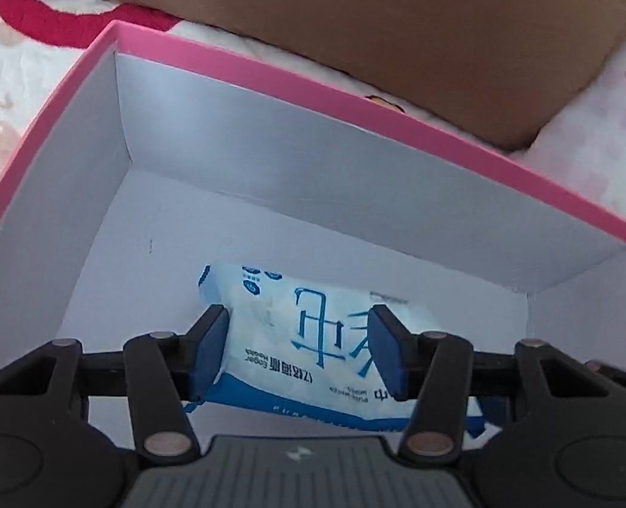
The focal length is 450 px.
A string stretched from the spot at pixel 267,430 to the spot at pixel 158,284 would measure 3.5 inches.
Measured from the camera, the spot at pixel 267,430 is 7.8 inches away.
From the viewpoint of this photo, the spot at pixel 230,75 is 6.2 inches away.
